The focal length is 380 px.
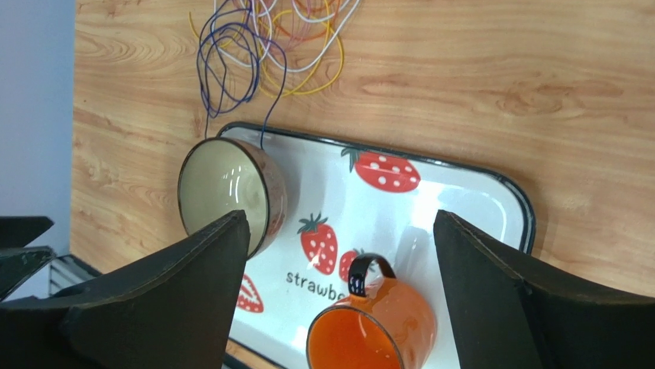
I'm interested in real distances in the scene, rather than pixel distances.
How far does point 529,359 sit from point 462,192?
25.9cm

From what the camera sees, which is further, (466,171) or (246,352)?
(246,352)

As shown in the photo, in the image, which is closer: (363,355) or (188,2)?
(363,355)

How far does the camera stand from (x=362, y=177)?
0.371 meters

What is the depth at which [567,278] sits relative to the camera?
0.079 metres

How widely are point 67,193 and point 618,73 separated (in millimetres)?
838

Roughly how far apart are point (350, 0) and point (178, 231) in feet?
1.243

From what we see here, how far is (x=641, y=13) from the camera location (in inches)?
9.65

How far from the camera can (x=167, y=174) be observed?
54.1 cm

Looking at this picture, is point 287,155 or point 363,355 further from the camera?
point 287,155

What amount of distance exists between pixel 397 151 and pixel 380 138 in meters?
0.030

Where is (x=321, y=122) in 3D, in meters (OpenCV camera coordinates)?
(-0.006, -0.064, 0.394)

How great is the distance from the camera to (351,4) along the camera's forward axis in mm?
361

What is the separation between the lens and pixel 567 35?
269 millimetres

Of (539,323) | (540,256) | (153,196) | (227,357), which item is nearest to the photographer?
(539,323)

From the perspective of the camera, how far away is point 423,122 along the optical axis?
336 millimetres

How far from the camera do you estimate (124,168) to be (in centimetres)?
59.8

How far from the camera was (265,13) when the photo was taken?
16.47 inches

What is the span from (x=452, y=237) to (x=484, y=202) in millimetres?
208

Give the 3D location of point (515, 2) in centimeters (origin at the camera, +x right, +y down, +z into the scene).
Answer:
(14.7, -14.2, 28.6)

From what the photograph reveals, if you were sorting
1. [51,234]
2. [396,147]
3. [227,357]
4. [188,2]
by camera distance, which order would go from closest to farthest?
[396,147] < [188,2] < [227,357] < [51,234]

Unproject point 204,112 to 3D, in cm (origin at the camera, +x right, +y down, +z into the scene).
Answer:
(-15.6, -9.1, 48.8)

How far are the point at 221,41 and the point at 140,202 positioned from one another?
0.919ft
